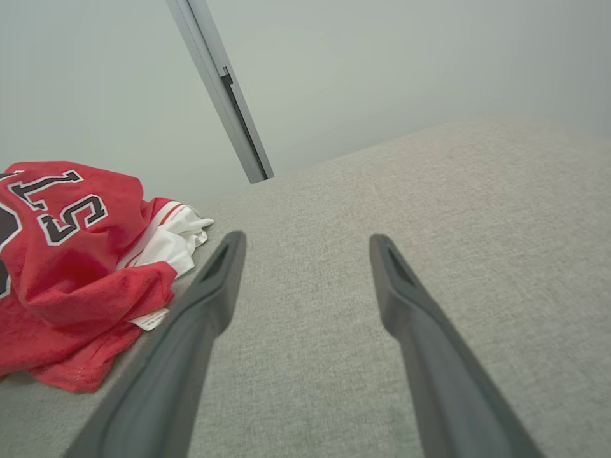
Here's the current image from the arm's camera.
Comparing the garment @ <46, 266> and the spot at pixel <445, 357>, the more distant object is the garment @ <46, 266>.
Measured from the camera, the spot at pixel <327, 40> is 60.3 cm away.
In this image, the depth of the spot at pixel <562, 430> is roughly 12.7 cm.
For the spot at pixel <469, 405> versus the spot at pixel <406, 339>, closer to the camera is the spot at pixel <469, 405>.
Checking the spot at pixel <536, 91> against the spot at pixel <242, 331>, the one with less depth is the spot at pixel <242, 331>.
In the real scene, the spot at pixel <406, 339> and the spot at pixel <445, 357> are separated by 1.3 cm, point to point.
